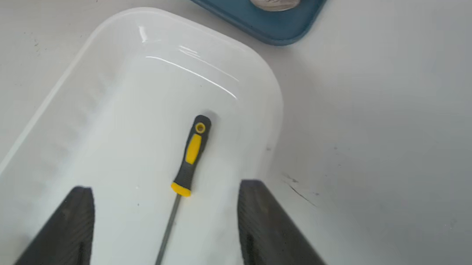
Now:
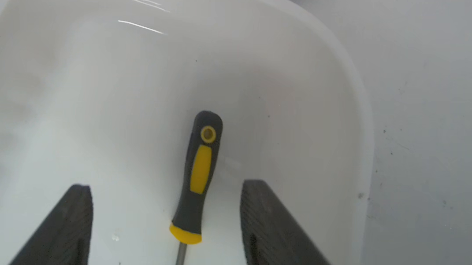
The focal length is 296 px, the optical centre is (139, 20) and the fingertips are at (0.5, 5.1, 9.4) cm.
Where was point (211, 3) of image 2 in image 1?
[204, 46]
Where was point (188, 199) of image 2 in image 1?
[184, 167]
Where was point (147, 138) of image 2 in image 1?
[162, 128]
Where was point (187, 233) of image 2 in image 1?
[182, 188]
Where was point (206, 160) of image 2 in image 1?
[197, 143]
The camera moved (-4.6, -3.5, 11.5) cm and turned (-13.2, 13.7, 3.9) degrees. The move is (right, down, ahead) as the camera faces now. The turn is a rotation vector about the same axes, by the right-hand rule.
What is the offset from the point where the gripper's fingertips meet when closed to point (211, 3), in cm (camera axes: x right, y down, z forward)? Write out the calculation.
Match in image 1: (204, 46)
Lens distortion: small
Without the rotation = (204, 46) rotated by (13.2, -13.7, -3.9) degrees = (131, -25)
Disparity in x = 131 − 211 = -80 px
Pixels from centre = 131 − 139 = -8 px
Depth = (focal length × move right − pixels from centre × move ahead) / disparity = (296 × (-4.6) − (-8) × 11.5) / (-80) = (-1361.6 − (-92)) / (-80) = -1269.6 / (-80) = 15.9 cm
Right of the camera = (x − centre x) × depth / focal length = (211 − 139) × 15.9 / 296 = 3.9 cm
Down from the camera = (y − centre y) × depth / focal length = (3 − 20) × 15.9 / 296 = -0.9 cm
Offset = (right, down, depth) − fingertips = (3.9, -0.9, 15.9) − (0.5, 5.1, 9.4) = (3.4, -6.0, 6.5) cm
If I closed now, would that point be between the fingertips? no
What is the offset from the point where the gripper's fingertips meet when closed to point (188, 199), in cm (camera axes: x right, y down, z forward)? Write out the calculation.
Match in image 1: (184, 167)
Lens distortion: small
Without the rotation = (184, 167) rotated by (13.2, -13.7, -3.9) degrees = (119, 88)
Disparity in y = 88 − 199 = -111 px
Pixels from centre = 88 − 20 = 68 px
Depth = (focal length × move down − pixels from centre × move ahead) / disparity = (296 × (-3.5) − 68 × 11.5) / (-111) = (-1036 − 782) / (-111) = -1818 / (-111) = 16.4 cm
Right of the camera ≈ 2.7 cm
Down from the camera ≈ 9.3 cm
Offset = (right, down, depth) − fingertips = (2.7, 9.3, 16.4) − (0.5, 5.1, 9.4) = (2.2, 4.2, 7.0) cm
If I closed now, would that point be between the fingertips? no
